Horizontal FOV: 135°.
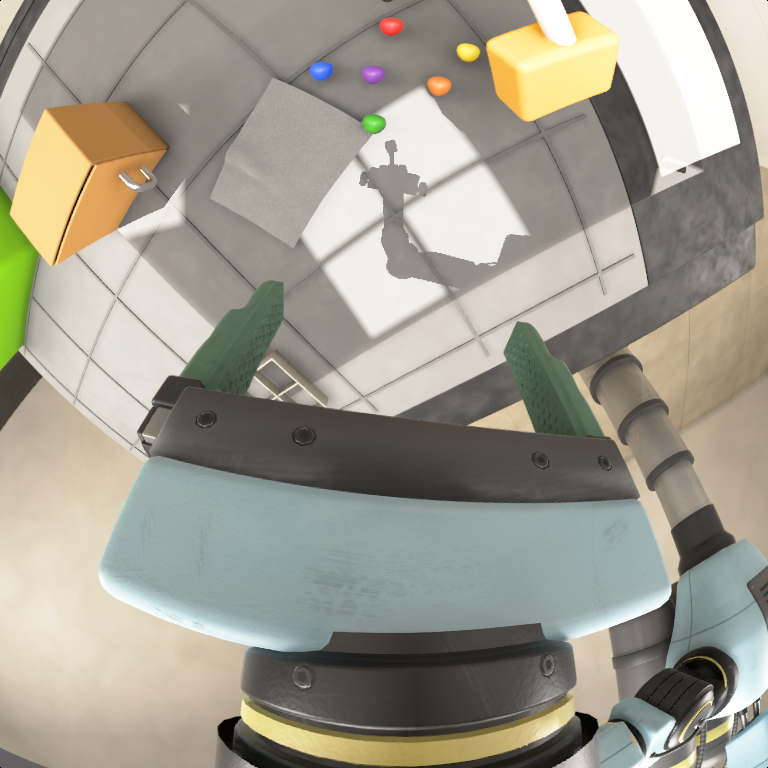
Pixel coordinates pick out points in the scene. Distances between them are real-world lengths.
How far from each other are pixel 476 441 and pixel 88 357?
80.5 cm

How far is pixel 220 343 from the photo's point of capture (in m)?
0.097

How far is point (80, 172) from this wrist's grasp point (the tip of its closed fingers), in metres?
0.359

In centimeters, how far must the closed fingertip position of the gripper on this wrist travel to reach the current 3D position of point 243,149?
33.3

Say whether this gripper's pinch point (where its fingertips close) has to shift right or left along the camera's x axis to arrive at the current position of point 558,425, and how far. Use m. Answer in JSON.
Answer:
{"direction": "right", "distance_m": 0.053}

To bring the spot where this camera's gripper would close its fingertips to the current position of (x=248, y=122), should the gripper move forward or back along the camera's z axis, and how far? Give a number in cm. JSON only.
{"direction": "forward", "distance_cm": 12.2}

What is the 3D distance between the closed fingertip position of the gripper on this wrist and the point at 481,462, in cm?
9.9

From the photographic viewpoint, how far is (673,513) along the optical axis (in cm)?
40.9

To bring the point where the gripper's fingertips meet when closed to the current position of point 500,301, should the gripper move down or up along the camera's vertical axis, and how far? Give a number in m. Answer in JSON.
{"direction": "up", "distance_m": 0.087}

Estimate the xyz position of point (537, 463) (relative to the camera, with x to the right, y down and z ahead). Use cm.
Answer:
(3.3, 1.7, 6.4)

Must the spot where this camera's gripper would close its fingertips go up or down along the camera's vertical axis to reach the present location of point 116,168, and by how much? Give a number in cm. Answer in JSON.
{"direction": "up", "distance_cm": 20.4}

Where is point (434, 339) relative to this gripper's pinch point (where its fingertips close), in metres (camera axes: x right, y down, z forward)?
(0.068, -0.036, 0.337)

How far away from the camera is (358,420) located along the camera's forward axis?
66mm

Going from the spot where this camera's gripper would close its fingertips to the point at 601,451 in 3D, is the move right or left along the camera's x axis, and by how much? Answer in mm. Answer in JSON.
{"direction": "right", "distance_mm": 48}

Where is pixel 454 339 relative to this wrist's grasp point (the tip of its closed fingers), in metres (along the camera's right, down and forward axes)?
(0.099, -0.036, 0.336)

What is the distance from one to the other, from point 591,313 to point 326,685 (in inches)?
21.79

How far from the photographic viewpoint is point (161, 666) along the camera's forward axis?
3.985 feet

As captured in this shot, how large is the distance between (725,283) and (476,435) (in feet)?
2.465

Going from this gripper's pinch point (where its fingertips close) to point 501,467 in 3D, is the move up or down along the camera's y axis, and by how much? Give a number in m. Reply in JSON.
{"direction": "down", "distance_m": 0.048}

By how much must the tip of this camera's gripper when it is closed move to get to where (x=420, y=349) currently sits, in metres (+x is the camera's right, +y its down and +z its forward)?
(0.048, -0.022, 0.350)
